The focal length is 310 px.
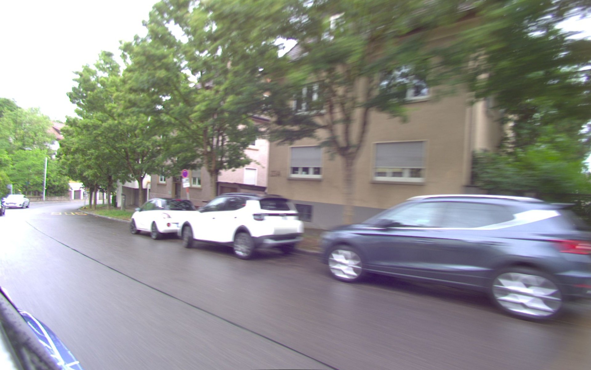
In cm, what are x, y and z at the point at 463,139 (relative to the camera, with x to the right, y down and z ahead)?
(567, -143, 1011)

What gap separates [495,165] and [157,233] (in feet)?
38.5

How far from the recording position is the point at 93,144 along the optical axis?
760 inches

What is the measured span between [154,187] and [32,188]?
50550 mm

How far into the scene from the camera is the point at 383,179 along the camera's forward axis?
474 inches

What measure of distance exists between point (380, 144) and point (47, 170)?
240 ft

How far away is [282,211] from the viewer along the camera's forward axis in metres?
7.59

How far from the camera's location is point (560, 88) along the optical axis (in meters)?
6.77

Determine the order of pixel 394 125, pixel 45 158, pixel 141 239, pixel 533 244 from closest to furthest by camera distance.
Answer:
1. pixel 533 244
2. pixel 141 239
3. pixel 394 125
4. pixel 45 158

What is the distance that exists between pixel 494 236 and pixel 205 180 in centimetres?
1978

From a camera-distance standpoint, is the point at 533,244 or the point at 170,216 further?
the point at 170,216

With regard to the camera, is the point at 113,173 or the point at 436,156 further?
the point at 113,173

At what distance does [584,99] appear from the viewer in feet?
24.2

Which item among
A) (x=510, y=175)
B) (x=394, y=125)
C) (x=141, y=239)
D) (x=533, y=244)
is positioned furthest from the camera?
(x=394, y=125)

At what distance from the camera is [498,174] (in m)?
9.22

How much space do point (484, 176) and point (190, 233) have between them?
993 cm

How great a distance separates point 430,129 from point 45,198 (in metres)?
75.1

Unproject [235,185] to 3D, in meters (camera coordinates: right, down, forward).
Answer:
(-3.51, 0.12, 19.51)

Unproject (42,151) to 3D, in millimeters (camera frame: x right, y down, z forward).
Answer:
(-59060, -7358, 72864)

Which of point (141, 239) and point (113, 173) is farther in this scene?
point (113, 173)

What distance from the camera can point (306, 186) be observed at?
1442 cm

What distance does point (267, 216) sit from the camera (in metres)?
7.23

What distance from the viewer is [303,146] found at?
1463cm
